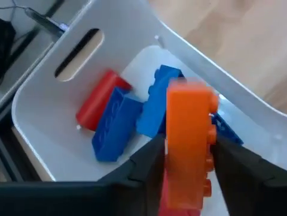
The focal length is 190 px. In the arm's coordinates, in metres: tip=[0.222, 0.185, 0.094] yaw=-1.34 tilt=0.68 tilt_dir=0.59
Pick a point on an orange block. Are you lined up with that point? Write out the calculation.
Orange block: at (187, 144)
Where the gripper would land if lowered straight down: (187, 143)
Error right in the image ≈ 0.002 m
Error up in the image ≈ -0.003 m
Image right, in the arm's axes = (cos(yaw), sin(yaw)) = (cos(-1.34), sin(-1.34)) = (0.229, -0.973)
Image up, in the arm's axes = (-sin(yaw), cos(yaw)) = (0.973, 0.229)
Move = error right × image right + error up × image up = 0.002 × (0.229, -0.973) + (-0.003) × (0.973, 0.229) = (-0.002, -0.003) m
Goal = tip + move = (0.222, 0.185) + (-0.002, -0.003) = (0.220, 0.182) m
Distance to move = √((-0.002)² + (-0.003)²) = 0.004 m
Lined up (within 0.02 m)? 0.004 < 0.02, so yes
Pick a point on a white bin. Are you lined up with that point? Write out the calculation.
White bin: at (257, 117)
Where the gripper would land if lowered straight down: (187, 143)
Error right in the image ≈ 0.050 m
Error up in the image ≈ 0.030 m
Image right, in the arm's axes = (cos(yaw), sin(yaw)) = (cos(-1.34), sin(-1.34)) = (0.229, -0.973)
Image up, in the arm's axes = (-sin(yaw), cos(yaw)) = (0.973, 0.229)
Move = error right × image right + error up × image up = 0.050 × (0.229, -0.973) + 0.030 × (0.973, 0.229) = (0.041, -0.042) m
Goal = tip + move = (0.222, 0.185) + (0.041, -0.042) = (0.263, 0.143) m
Distance to move = √(0.041² + (-0.042)²) = 0.059 m
Lined up (within 0.02 m)? 0.059 ≥ 0.02, so no
